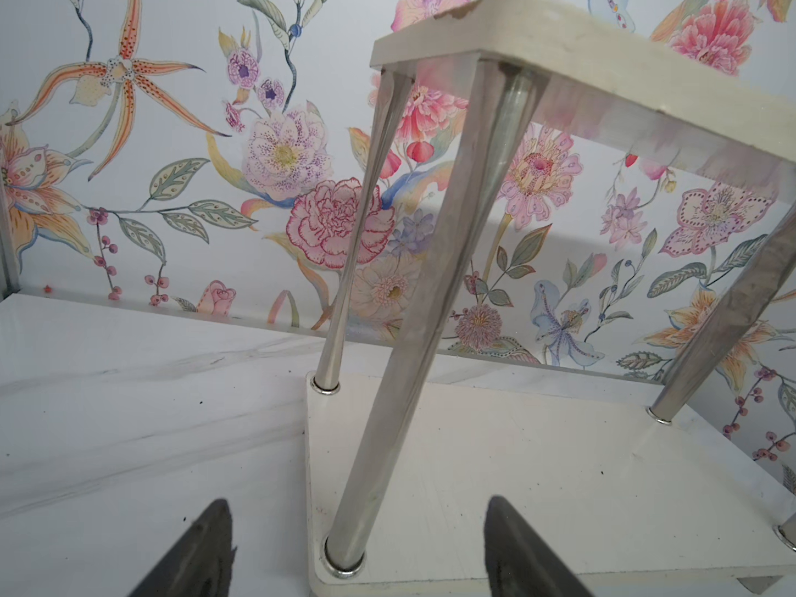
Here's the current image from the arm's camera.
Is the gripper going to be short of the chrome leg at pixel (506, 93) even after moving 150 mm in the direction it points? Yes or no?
No
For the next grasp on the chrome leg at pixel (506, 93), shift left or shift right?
Right
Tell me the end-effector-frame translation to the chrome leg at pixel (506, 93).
50 mm to the right, 93 mm up, 77 mm forward
